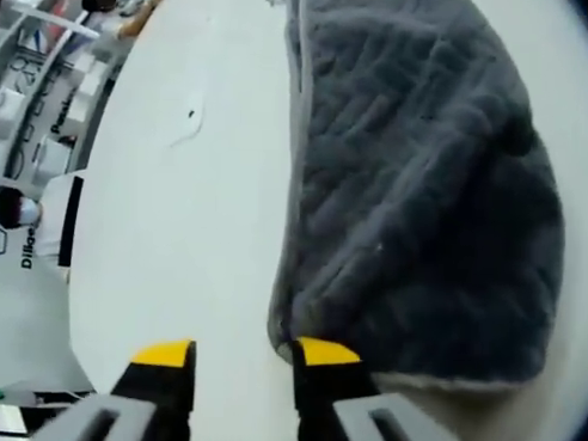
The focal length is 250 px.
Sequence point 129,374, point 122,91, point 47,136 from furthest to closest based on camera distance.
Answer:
point 47,136 → point 122,91 → point 129,374

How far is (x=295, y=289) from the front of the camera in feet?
0.430

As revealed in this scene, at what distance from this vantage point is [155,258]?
0.258m

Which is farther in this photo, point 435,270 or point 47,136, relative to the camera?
point 47,136

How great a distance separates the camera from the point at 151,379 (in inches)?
2.49

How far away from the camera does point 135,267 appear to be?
28.3 cm

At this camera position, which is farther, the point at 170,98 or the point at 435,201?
the point at 170,98

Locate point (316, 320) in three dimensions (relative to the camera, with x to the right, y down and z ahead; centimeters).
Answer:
(1.2, 4.9, 11.7)

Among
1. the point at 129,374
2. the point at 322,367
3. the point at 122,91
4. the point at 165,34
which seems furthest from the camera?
the point at 122,91

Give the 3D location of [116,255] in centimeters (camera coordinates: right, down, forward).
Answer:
(-28.2, 5.5, 33.0)

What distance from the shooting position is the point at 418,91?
0.358ft

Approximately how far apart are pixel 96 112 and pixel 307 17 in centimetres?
210.4

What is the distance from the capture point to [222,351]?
0.182m

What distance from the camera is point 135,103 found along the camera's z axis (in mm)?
439

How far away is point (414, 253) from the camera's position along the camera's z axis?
0.325ft

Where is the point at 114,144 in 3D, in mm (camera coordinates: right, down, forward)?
(-414, -186, 464)

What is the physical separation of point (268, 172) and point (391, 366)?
0.514ft

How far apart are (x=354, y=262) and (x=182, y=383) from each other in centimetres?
8.6

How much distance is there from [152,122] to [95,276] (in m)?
0.330

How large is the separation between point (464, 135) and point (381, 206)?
53 mm

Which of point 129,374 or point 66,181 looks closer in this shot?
point 129,374

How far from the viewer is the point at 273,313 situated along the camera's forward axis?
134 millimetres

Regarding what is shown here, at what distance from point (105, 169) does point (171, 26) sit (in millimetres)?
433
